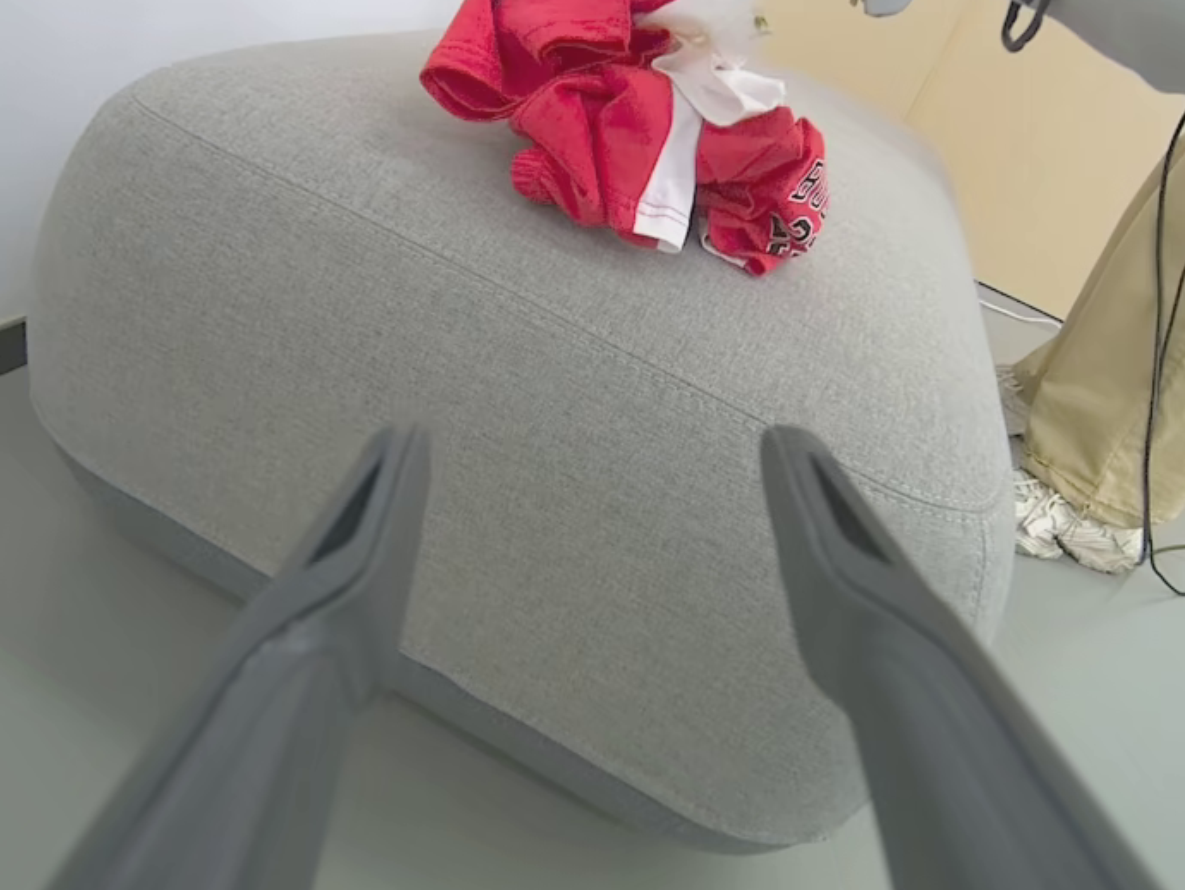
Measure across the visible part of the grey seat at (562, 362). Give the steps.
Physical span ≈ 54.4 cm
Opposite edges: (108, 101), (996, 611)
Span in pixels = √((996 − 108)² + (611 − 101)²) = 1024 px
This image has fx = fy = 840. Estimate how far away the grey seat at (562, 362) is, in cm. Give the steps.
Depth = focal length × physical span / span in pixels = 840 × 54.4 / 1024 = 44.6 cm
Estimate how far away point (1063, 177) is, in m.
2.047
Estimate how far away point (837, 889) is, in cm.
60.6
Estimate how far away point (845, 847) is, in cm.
63.4
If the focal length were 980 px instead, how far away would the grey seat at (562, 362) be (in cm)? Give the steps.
Depth = focal length × physical span / span in pixels = 980 × 54.4 / 1024 = 52.1 cm
